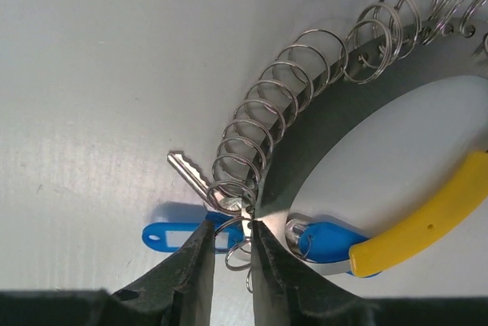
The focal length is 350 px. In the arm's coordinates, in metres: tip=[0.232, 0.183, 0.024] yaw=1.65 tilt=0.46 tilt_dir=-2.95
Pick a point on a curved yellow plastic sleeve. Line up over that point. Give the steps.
Curved yellow plastic sleeve: at (384, 251)
Going straight down, the gripper lands at: (233, 209)
Error right in the image ≈ 0.072 m
Error up in the image ≈ -0.018 m
Image right, in the arm's axes = (cos(yaw), sin(yaw)) = (cos(1.65), sin(1.65)) = (-0.079, 0.997)
Image up, in the arm's axes = (-sin(yaw), cos(yaw)) = (-0.997, -0.079)
Move = error right × image right + error up × image up = 0.072 × (-0.079, 0.997) + (-0.018) × (-0.997, -0.079) = (0.012, 0.073) m
Target = tip + move = (0.232, 0.183) + (0.012, 0.073) = (0.244, 0.256) m
Length of the move = √(0.012² + 0.073²) = 0.074 m
Lined up before moving (within 0.02 m)? 0.074 ≥ 0.02, so no
